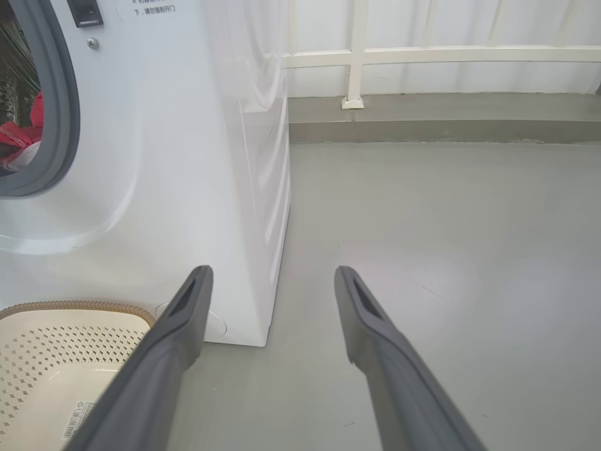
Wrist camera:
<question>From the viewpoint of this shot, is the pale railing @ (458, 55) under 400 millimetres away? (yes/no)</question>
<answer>no</answer>
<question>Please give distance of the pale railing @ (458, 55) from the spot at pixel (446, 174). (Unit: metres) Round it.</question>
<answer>0.37 metres</answer>
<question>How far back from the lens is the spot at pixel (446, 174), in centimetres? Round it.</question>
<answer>83 centimetres</answer>
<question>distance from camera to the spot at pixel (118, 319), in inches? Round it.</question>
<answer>15 inches</answer>
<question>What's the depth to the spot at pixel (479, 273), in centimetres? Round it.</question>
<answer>59 centimetres</answer>
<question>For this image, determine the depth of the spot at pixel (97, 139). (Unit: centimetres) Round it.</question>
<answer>26 centimetres</answer>
